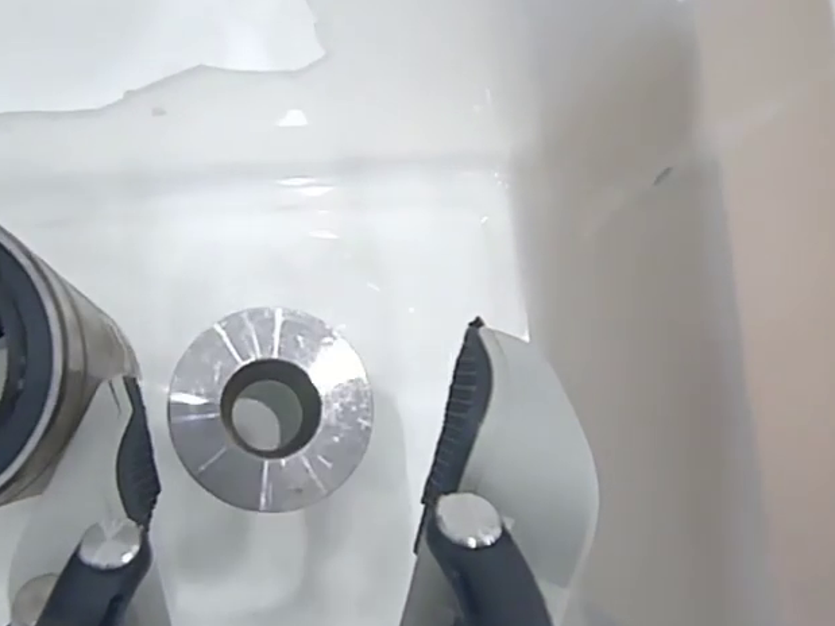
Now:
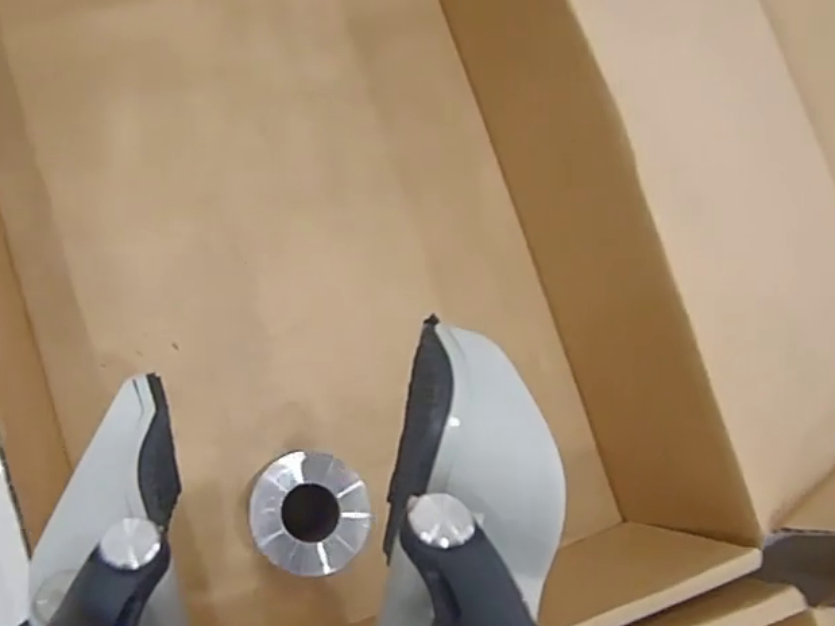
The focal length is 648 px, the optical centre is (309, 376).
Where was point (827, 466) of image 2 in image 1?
out of view
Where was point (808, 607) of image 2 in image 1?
out of view
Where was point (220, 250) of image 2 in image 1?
hidden
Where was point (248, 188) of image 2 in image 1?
out of view
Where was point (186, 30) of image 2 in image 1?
out of view
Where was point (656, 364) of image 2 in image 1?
out of view
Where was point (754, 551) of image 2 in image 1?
out of view
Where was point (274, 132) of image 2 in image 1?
out of view
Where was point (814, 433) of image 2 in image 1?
out of view
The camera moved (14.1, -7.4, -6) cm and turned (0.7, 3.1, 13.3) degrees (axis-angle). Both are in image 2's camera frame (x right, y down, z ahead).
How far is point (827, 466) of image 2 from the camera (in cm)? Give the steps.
Match in image 1: out of view, so can't triangulate
Depth ≈ 22.3 cm
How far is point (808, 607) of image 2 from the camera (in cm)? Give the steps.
Match in image 1: out of view, so can't triangulate
Depth ≈ 19.2 cm
